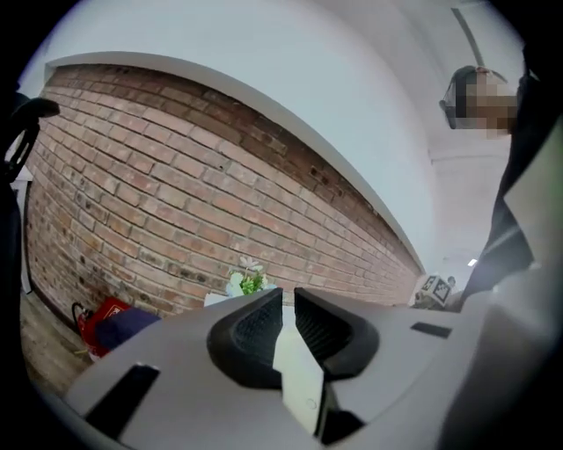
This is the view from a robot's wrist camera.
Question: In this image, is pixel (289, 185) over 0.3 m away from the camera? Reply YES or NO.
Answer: YES

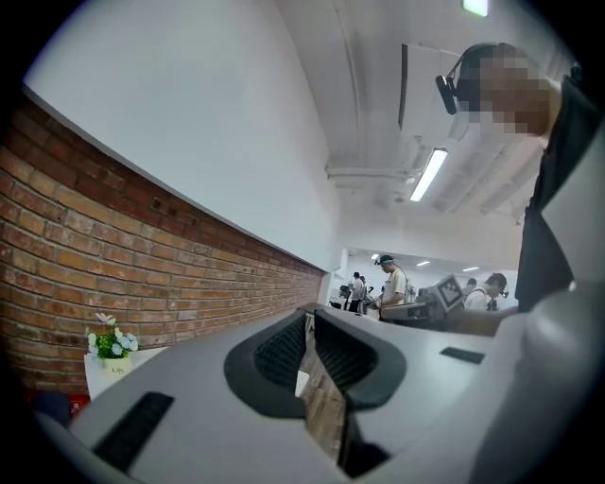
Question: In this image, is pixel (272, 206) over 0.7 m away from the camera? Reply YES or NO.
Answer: YES

